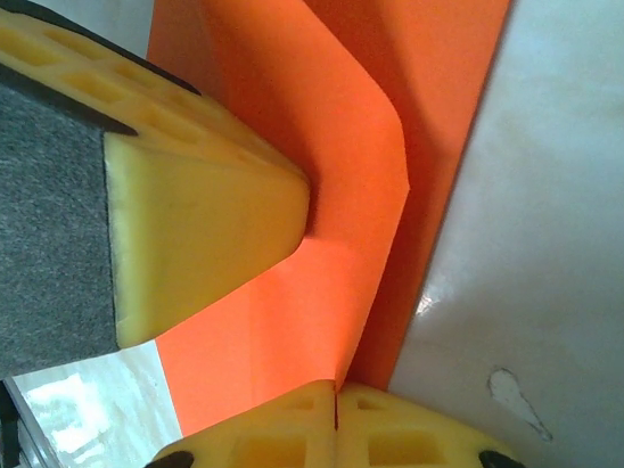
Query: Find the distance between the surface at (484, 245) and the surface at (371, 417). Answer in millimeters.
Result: Somewhere around 34 millimeters.
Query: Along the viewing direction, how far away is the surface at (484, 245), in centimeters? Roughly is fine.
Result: Close to 7 centimeters.
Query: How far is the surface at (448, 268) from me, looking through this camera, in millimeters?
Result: Around 73 millimeters.
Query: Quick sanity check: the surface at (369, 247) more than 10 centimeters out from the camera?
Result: no
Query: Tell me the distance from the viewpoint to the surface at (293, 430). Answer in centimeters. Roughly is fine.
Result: That's 7 centimeters.
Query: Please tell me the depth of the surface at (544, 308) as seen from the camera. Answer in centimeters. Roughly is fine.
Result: Estimated at 6 centimeters.
